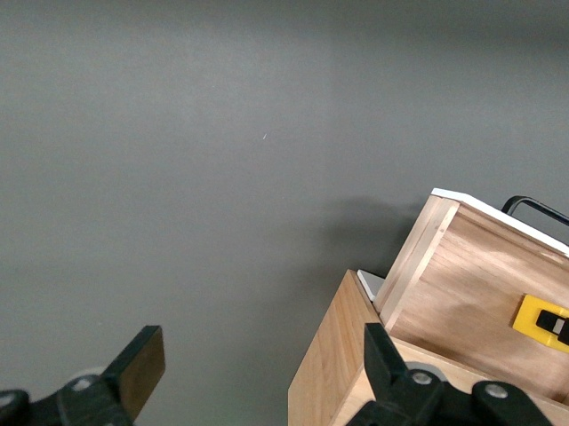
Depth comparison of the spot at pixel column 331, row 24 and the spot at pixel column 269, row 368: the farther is the spot at pixel column 269, row 368.
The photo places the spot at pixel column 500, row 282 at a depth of 0.455m.
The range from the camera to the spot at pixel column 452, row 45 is 0.502m.
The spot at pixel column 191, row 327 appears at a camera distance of 0.600m.
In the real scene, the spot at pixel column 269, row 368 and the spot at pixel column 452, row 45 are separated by 0.604m, point to point.
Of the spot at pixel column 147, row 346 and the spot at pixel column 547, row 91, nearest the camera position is the spot at pixel column 147, row 346.
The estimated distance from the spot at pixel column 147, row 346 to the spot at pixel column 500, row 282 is 0.468m.
